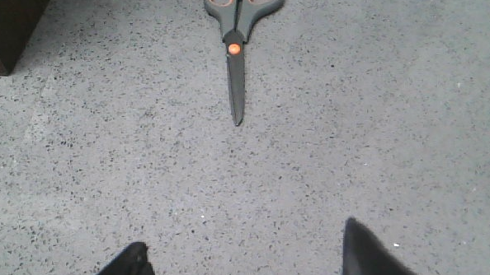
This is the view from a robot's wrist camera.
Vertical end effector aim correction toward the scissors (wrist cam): Up
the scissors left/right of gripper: Left
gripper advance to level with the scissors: 31.1 cm
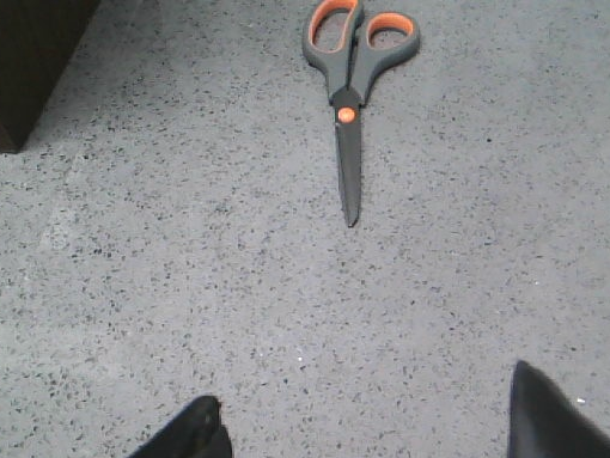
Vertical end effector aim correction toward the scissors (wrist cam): Up
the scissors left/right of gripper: Left
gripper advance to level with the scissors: 30.7 cm
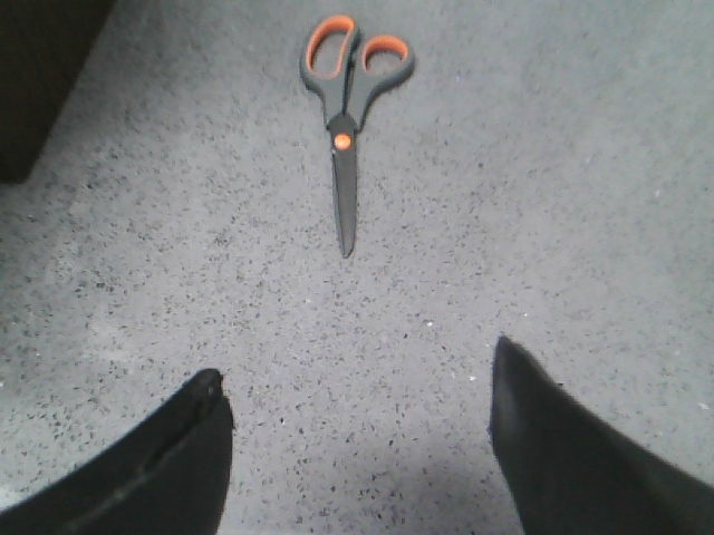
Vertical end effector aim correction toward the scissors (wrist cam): Up
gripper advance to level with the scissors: 28.3 cm
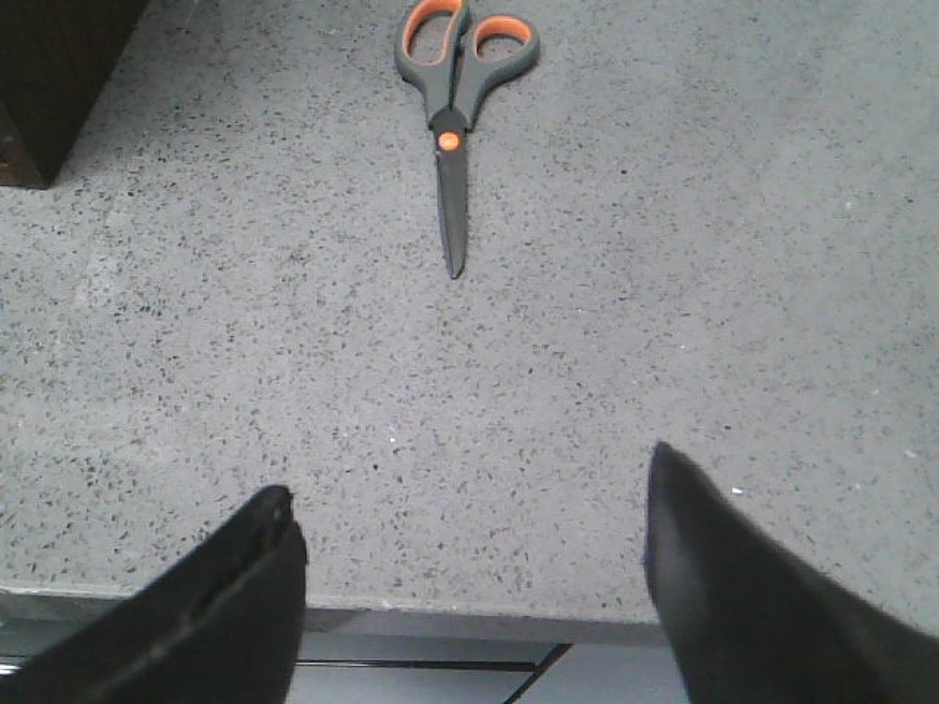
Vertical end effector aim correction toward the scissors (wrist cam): Up
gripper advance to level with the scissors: 31.0 cm
